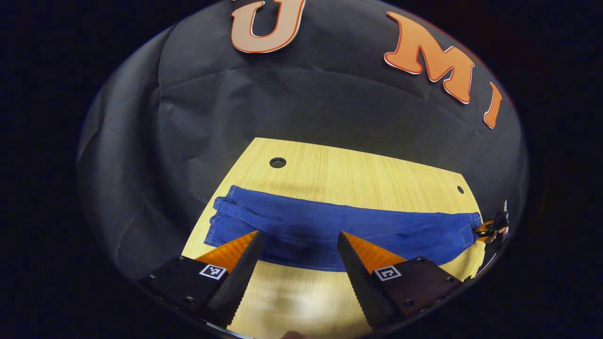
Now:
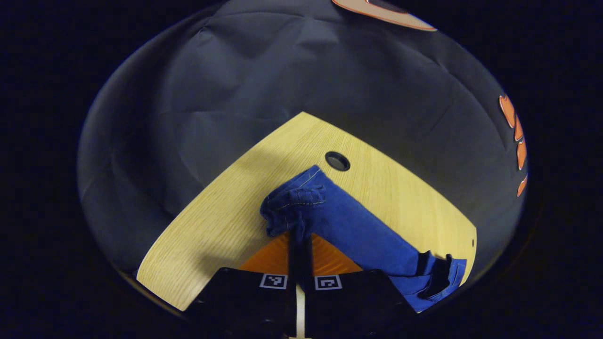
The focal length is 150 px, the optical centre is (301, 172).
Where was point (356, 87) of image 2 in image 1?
[272, 113]
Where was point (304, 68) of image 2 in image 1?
[237, 114]
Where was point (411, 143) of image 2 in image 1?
[332, 132]
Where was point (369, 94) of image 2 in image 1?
[281, 114]
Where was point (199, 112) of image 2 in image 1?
[192, 159]
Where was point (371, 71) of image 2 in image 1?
[274, 99]
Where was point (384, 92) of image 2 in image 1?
[289, 109]
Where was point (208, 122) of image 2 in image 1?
[200, 163]
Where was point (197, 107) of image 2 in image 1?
[189, 156]
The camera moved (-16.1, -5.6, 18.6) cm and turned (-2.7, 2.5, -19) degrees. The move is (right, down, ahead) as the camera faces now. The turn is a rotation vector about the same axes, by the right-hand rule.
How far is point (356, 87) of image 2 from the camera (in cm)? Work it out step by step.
Same point in image 1: (272, 113)
Lens distortion: too large to triangulate
Estimated depth: about 27.3 cm
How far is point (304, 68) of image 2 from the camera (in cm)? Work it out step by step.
Same point in image 1: (237, 114)
Lens distortion: too large to triangulate
Estimated depth: about 26.3 cm
